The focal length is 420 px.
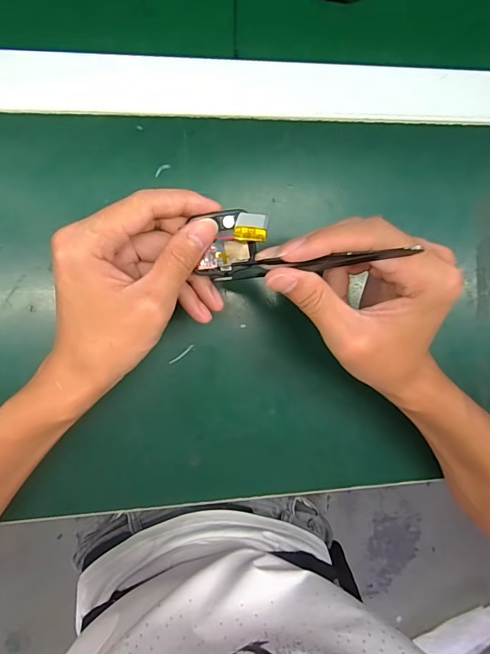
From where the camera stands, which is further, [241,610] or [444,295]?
[241,610]

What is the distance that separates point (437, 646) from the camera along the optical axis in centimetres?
116.2

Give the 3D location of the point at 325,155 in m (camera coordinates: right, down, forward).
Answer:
(0.062, -0.132, 0.329)

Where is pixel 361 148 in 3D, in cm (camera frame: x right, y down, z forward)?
(9.1, -13.9, 33.5)

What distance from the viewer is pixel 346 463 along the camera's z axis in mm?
354

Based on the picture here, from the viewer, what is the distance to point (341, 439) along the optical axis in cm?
35.1

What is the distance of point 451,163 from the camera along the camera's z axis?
0.349 meters

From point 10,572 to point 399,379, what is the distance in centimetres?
114.9

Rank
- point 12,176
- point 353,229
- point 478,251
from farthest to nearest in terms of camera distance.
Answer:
point 478,251
point 12,176
point 353,229

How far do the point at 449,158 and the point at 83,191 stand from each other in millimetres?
289

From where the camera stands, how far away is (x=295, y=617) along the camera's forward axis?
14.28 inches

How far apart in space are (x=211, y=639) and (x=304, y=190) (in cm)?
37.1

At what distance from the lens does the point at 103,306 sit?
227 mm

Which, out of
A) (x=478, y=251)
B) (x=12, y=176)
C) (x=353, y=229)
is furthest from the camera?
(x=478, y=251)

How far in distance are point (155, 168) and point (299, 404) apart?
21.3 centimetres

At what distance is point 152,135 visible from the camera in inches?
12.10

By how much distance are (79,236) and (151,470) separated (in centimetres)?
19.9

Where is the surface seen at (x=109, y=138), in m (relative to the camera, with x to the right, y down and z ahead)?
(-0.098, -0.136, 0.303)

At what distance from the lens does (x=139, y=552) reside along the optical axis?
0.451 m

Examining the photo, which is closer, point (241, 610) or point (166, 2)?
point (166, 2)

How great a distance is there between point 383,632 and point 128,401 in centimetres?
26.6

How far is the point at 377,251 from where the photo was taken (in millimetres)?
220

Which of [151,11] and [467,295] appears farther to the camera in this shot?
[467,295]
